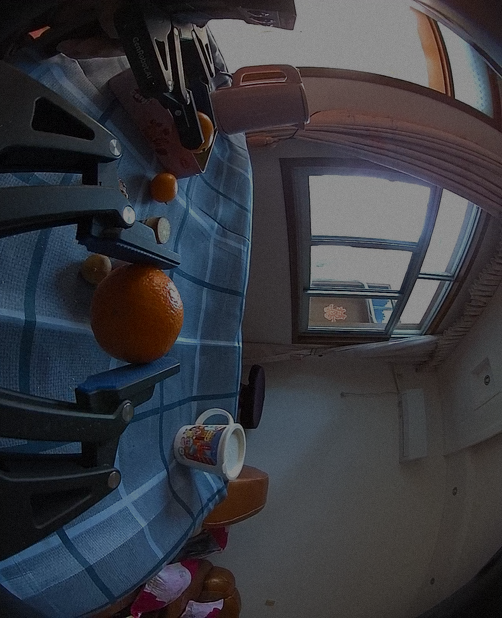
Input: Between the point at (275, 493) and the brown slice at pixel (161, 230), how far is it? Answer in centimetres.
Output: 239.4 cm or so.
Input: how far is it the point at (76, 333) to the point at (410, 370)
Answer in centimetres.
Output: Somewhere around 304.7 cm.
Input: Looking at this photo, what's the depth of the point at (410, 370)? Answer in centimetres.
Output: The point at (410, 370) sits about 217.4 cm away.
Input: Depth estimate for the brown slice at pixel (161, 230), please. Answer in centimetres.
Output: Roughly 25.3 cm.
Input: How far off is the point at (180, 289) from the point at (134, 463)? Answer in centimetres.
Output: Close to 25.8 cm.
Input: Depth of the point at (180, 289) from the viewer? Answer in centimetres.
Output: About 35.5 cm.
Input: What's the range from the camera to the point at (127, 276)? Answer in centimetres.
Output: Close to 9.2 cm.
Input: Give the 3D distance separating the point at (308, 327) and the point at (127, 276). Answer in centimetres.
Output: It's about 237.2 cm.
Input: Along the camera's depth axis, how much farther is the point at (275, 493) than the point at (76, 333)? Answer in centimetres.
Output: Roughly 157.3 cm.
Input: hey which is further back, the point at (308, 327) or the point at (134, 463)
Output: The point at (308, 327) lies farther out.
